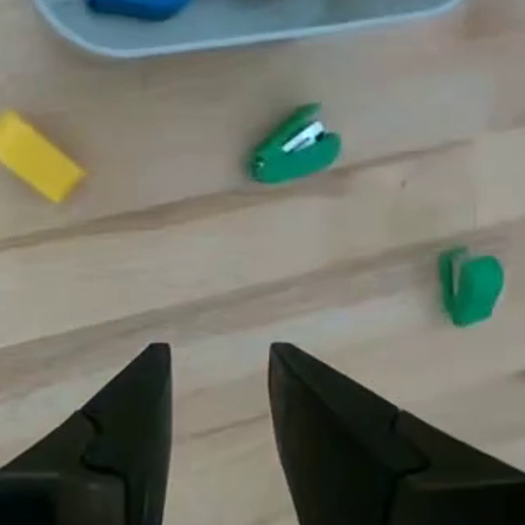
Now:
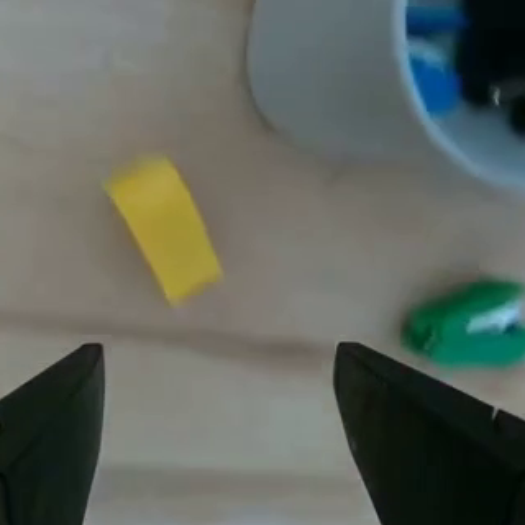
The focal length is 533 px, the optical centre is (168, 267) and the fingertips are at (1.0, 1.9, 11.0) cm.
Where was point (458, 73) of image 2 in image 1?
out of view
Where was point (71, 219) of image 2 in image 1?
out of view
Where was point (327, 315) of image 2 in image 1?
[183, 174]
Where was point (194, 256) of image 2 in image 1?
[58, 168]
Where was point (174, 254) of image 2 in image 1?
[44, 171]
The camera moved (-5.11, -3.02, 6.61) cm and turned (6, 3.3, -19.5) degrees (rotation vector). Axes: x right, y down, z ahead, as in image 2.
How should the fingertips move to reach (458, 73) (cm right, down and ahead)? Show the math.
In image 1: out of view, so can't triangulate
Depth ≈ 15.4 cm
Right of the camera ≈ 8.5 cm
Down from the camera ≈ -5.7 cm
From the fingertips = (right, down, depth) - fingertips = (8.5, -5.7, 15.4) - (1.0, 1.9, 11.0) = (7.5, -7.6, 4.4) cm
Between the fingers? no
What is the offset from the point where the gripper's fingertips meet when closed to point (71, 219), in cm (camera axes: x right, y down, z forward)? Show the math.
In image 1: out of view, so can't triangulate
Depth ≈ 15.6 cm
Right of the camera = (x - centre x) × depth / focal length = (71 - 168) × 15.6 / 533 = -2.8 cm
Down from the camera = (y - centre y) × depth / focal length = (219 - 267) × 15.6 / 533 = -1.4 cm
From the fingertips = (right, down, depth) - fingertips = (-2.8, -1.4, 15.6) - (1.0, 1.9, 11.0) = (-3.8, -3.3, 4.6) cm
Between the fingers? no
